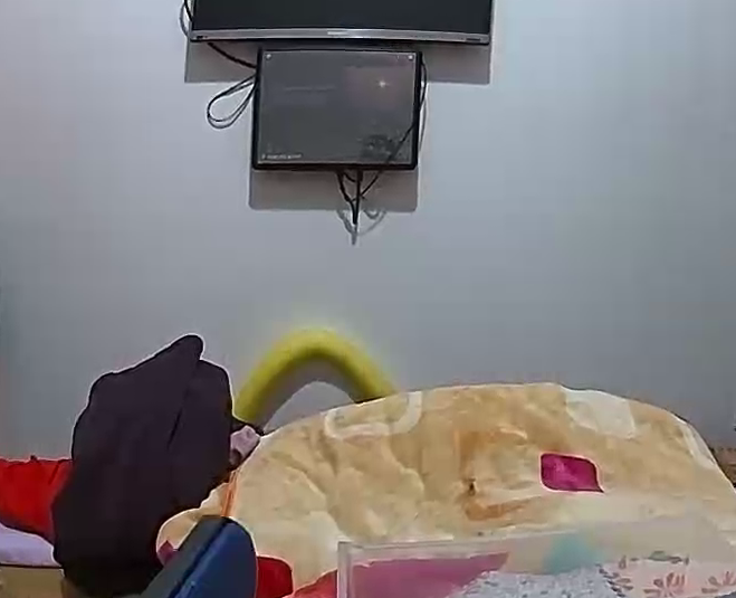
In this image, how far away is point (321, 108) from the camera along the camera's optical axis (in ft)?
5.165

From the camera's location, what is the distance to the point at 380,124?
5.201ft

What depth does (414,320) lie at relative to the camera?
1751 mm

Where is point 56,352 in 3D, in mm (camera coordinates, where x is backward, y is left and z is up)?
(-1719, 853, -131)

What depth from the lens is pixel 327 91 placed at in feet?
5.141

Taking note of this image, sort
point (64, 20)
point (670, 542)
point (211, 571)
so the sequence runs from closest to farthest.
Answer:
point (211, 571) → point (670, 542) → point (64, 20)

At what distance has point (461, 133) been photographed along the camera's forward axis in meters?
1.670

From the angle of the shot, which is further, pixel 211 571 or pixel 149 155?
pixel 149 155

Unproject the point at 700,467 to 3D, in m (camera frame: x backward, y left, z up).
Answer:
(-0.916, -0.489, -0.255)

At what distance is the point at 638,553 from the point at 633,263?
1446 mm

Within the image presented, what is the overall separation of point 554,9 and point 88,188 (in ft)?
4.170

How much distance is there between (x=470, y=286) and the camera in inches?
68.57

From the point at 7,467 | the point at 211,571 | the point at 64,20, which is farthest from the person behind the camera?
the point at 64,20

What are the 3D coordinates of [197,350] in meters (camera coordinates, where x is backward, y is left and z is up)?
(-1.181, 0.303, -0.086)

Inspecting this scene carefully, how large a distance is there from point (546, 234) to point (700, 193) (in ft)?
1.524

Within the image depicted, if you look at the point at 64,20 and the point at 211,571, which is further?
the point at 64,20

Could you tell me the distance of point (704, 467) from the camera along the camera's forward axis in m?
0.919

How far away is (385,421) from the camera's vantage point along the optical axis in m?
0.997

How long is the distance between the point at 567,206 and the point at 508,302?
0.294 m

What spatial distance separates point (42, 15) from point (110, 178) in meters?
0.494

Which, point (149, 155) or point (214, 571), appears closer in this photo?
point (214, 571)

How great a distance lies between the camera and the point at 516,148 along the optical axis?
66.10 inches

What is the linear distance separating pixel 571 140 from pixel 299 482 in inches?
46.22
